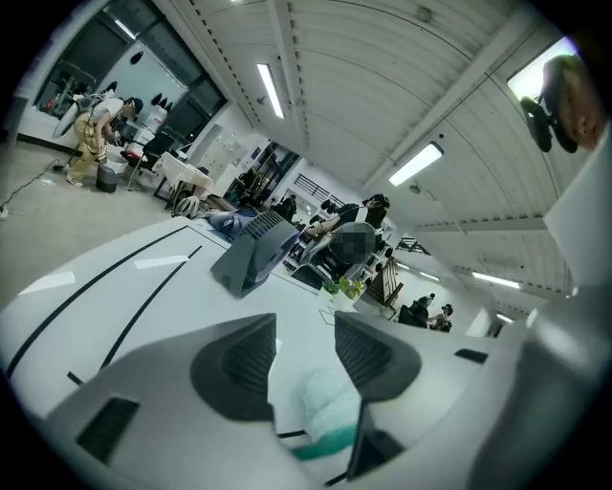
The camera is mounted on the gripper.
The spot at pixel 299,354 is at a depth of 23.6 centimetres.
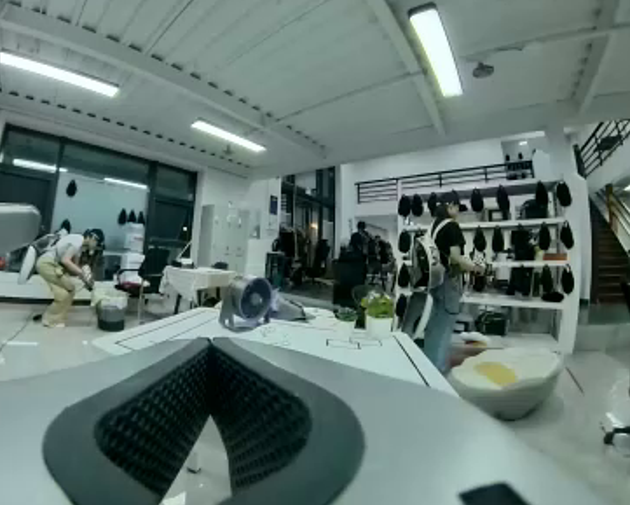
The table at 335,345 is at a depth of 81.4 centimetres.
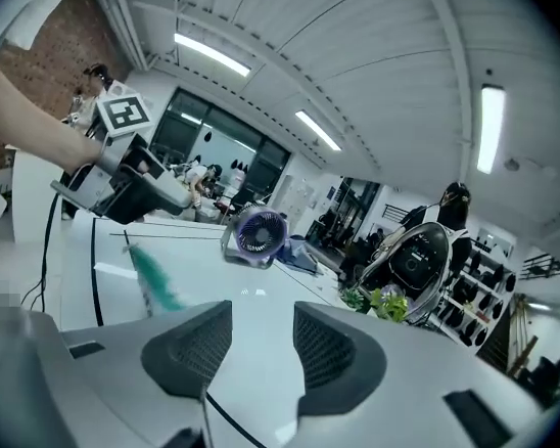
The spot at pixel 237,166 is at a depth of 392.5 centimetres.
